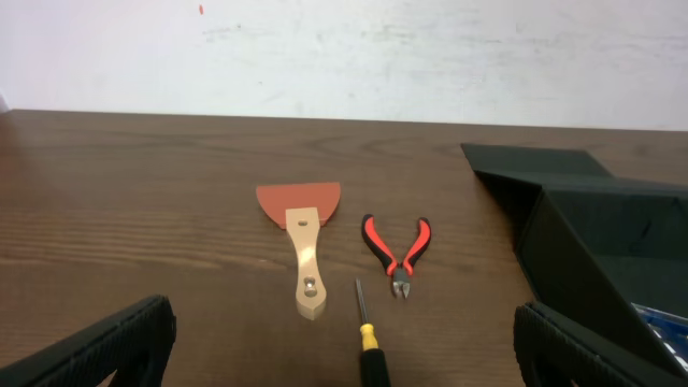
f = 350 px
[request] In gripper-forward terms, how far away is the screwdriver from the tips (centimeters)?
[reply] 9.3 cm ahead.
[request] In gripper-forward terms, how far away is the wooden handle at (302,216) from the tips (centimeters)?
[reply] 24.8 cm ahead.
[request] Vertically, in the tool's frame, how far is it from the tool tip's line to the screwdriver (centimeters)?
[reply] Moving 13.9 cm down aligns it.
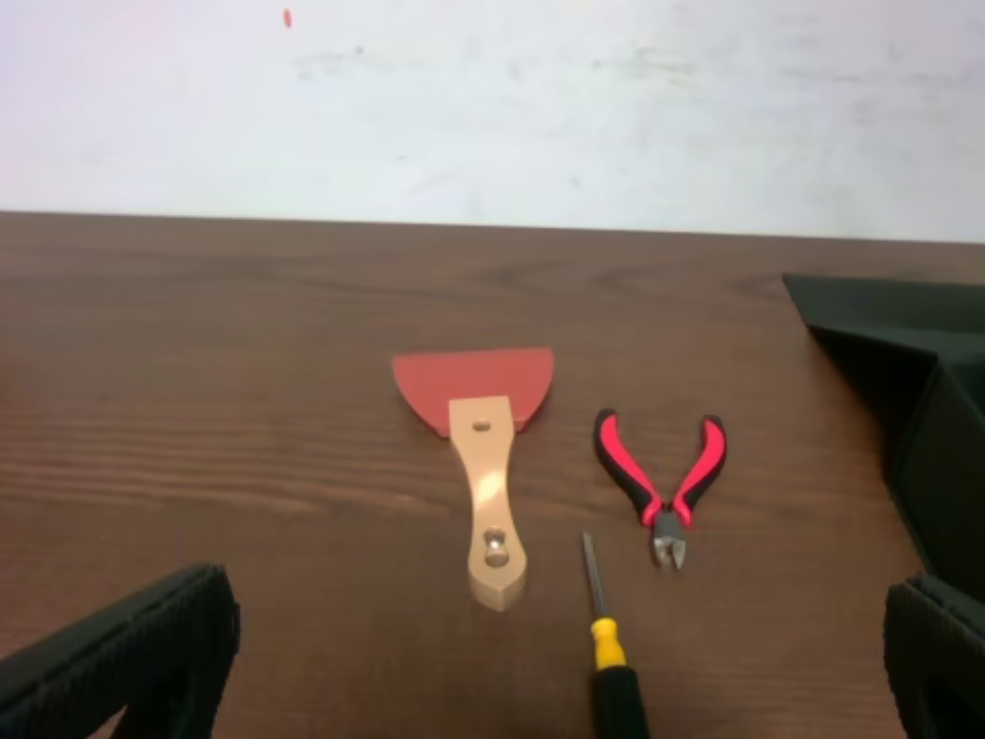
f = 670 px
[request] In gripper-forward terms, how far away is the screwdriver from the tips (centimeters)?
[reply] 9.3 cm ahead.
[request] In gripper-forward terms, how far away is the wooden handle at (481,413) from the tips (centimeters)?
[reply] 24.8 cm ahead.
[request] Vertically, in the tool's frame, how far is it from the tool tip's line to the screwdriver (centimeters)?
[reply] Moving 13.9 cm down aligns it.
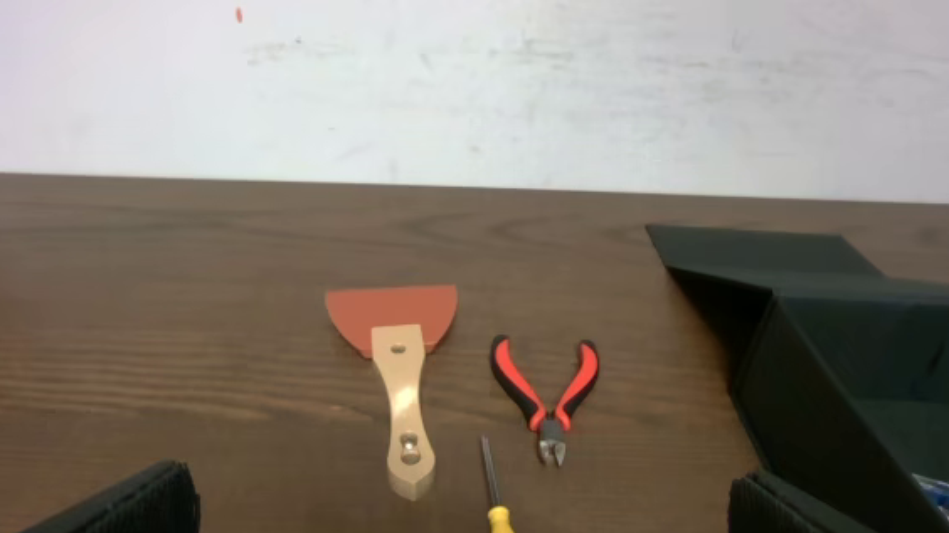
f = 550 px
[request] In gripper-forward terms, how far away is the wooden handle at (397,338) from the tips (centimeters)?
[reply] 24.8 cm ahead.
